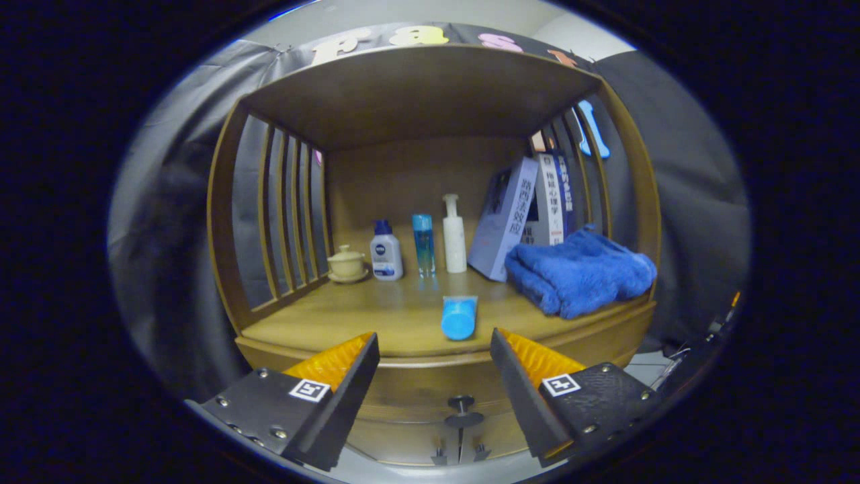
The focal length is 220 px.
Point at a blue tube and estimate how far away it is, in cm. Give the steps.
Pixel: (459, 317)
Edge pixels: (441, 317), (476, 318)
Apparent span = sqrt((476 - 441)**2 + (318 - 317)**2) = 35 px
Physical span ~ 3.0 cm
Distance from the camera = focal length * physical span / apparent span = 220 * 3.0 / 35 = 18.9 cm
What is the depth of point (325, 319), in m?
0.25
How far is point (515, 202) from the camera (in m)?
0.35
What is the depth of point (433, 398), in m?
0.17
